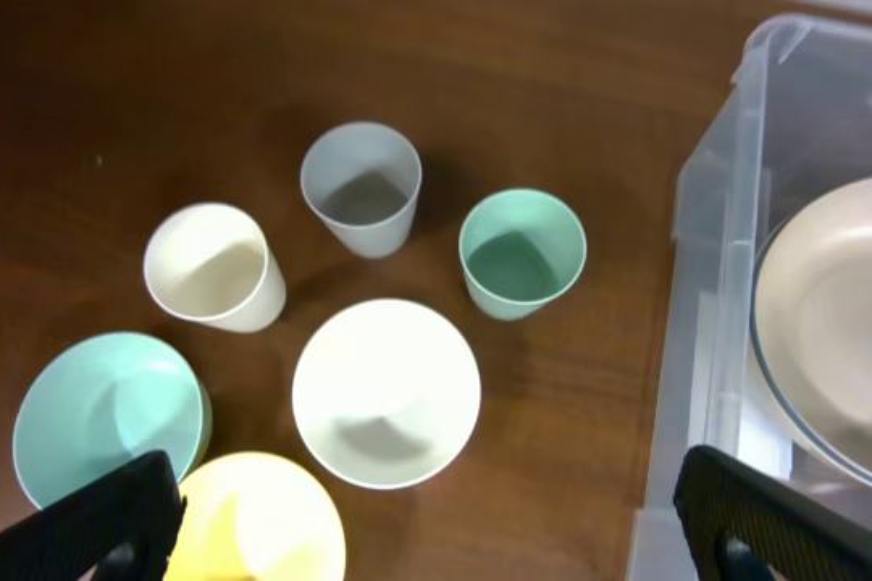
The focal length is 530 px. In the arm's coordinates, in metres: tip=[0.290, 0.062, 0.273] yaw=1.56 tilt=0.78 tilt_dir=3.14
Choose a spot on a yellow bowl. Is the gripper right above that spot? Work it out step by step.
Yellow bowl: at (262, 526)
Where the gripper would land: (434, 472)
Offset right in the image ≈ -0.117 m
Offset up in the image ≈ -0.036 m
Image right, in the arm's axes = (cos(yaw), sin(yaw)) = (cos(1.56), sin(1.56)) = (0.011, 1.000)
Image up, in the arm's axes = (-sin(yaw), cos(yaw)) = (-1.000, 0.011)
Move = offset right * image right + offset up * image up = -0.117 * (0.011, 1.000) + (-0.036) * (-1.000, 0.011) = (0.035, -0.117) m
Goal = tip + move = (0.290, 0.062) + (0.035, -0.117) = (0.325, -0.055) m
Distance to move = sqrt(0.035^2 + (-0.117)^2) = 0.122 m
Lined up (within 0.02 m)? 0.122 >= 0.02, so no
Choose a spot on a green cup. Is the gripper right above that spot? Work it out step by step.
Green cup: at (524, 241)
Where the gripper would land: (434, 472)
Offset right in the image ≈ 0.064 m
Offset up in the image ≈ 0.163 m
Image right, in the arm's axes = (cos(yaw), sin(yaw)) = (cos(1.56), sin(1.56)) = (0.011, 1.000)
Image up, in the arm's axes = (-sin(yaw), cos(yaw)) = (-1.000, 0.011)
Move = offset right * image right + offset up * image up = 0.064 * (0.011, 1.000) + 0.163 * (-1.000, 0.011) = (-0.162, 0.066) m
Goal = tip + move = (0.290, 0.062) + (-0.162, 0.066) = (0.128, 0.128) m
Distance to move = sqrt((-0.162)^2 + 0.066^2) = 0.175 m
Lined up (within 0.02 m)? 0.175 >= 0.02, so no
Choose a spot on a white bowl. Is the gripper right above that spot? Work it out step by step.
White bowl: at (388, 372)
Where the gripper would land: (434, 472)
Offset right in the image ≈ -0.035 m
Offset up in the image ≈ 0.069 m
Image right, in the arm's axes = (cos(yaw), sin(yaw)) = (cos(1.56), sin(1.56)) = (0.011, 1.000)
Image up, in the arm's axes = (-sin(yaw), cos(yaw)) = (-1.000, 0.011)
Move = offset right * image right + offset up * image up = -0.035 * (0.011, 1.000) + 0.069 * (-1.000, 0.011) = (-0.069, -0.034) m
Goal = tip + move = (0.290, 0.062) + (-0.069, -0.034) = (0.221, 0.028) m
Distance to move = sqrt((-0.069)^2 + (-0.034)^2) = 0.077 m
Lined up (within 0.02 m)? 0.077 >= 0.02, so no
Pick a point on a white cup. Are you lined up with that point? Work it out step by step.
White cup: at (215, 283)
Where the gripper would land: (434, 472)
Offset right in the image ≈ -0.159 m
Offset up in the image ≈ 0.128 m
Image right, in the arm's axes = (cos(yaw), sin(yaw)) = (cos(1.56), sin(1.56)) = (0.011, 1.000)
Image up, in the arm's axes = (-sin(yaw), cos(yaw)) = (-1.000, 0.011)
Move = offset right * image right + offset up * image up = -0.159 * (0.011, 1.000) + 0.128 * (-1.000, 0.011) = (-0.130, -0.158) m
Goal = tip + move = (0.290, 0.062) + (-0.130, -0.158) = (0.160, -0.096) m
Distance to move = sqrt((-0.130)^2 + (-0.158)^2) = 0.205 m
Lined up (within 0.02 m)? 0.205 >= 0.02, so no
